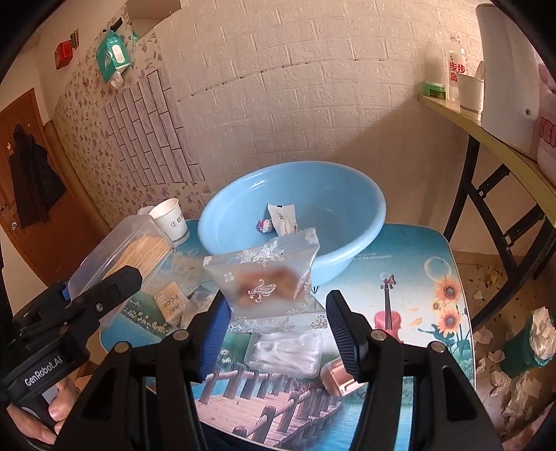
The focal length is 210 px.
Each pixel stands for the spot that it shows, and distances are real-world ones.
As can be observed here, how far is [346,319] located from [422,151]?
740 mm

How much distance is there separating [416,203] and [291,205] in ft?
1.979

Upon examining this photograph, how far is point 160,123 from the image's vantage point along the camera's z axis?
777mm

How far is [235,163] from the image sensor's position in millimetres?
845

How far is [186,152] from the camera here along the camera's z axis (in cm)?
86.6

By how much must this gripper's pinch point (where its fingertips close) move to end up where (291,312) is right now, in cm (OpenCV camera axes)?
(0.6, 0.6, -1.3)

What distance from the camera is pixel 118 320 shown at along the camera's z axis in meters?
0.297

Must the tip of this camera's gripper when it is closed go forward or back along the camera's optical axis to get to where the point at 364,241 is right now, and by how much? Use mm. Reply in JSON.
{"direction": "forward", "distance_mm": 71}

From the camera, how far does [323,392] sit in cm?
17.9

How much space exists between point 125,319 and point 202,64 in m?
0.828

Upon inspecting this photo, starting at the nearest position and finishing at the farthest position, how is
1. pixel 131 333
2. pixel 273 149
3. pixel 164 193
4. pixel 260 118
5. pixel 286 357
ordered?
pixel 286 357 < pixel 131 333 < pixel 260 118 < pixel 273 149 < pixel 164 193

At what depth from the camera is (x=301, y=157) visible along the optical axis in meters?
0.743

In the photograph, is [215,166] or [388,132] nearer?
[388,132]

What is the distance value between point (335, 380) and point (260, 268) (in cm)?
14.7

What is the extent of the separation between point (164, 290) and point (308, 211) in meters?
0.292

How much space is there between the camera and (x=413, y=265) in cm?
27.4

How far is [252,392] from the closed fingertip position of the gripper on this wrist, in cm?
15.3

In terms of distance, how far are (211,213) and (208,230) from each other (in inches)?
1.67

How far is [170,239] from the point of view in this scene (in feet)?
1.359

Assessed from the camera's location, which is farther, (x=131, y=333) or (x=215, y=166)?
(x=215, y=166)

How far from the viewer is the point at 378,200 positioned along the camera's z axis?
0.819 ft

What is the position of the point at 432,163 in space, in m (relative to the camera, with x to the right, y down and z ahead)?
(0.542, -0.264, 0.568)

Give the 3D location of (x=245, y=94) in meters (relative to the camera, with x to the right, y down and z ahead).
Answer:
(-0.117, -0.505, 0.618)

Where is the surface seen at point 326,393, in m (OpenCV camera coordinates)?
(0.051, 0.165, 0.177)

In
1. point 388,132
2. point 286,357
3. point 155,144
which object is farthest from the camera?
point 155,144

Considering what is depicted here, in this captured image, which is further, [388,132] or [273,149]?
[273,149]

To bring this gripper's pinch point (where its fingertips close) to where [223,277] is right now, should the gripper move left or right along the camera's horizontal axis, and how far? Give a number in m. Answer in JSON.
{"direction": "left", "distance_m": 0.032}
